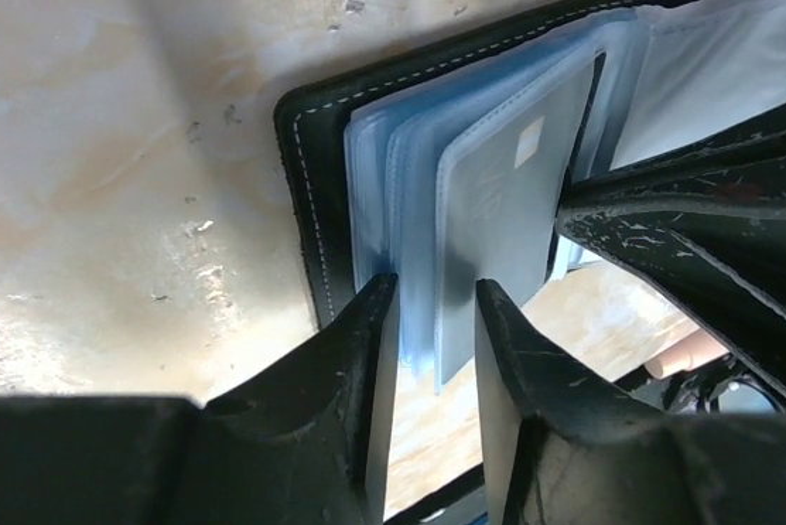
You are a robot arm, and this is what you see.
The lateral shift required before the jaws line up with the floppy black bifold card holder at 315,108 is 2.0 cm to the left.
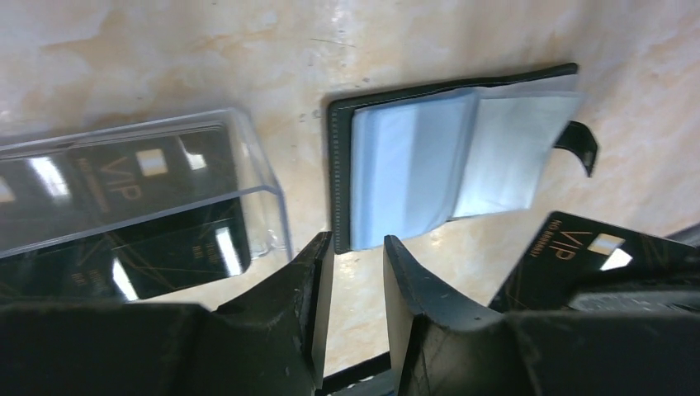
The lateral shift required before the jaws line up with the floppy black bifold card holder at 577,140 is 14.2 cm to the right.
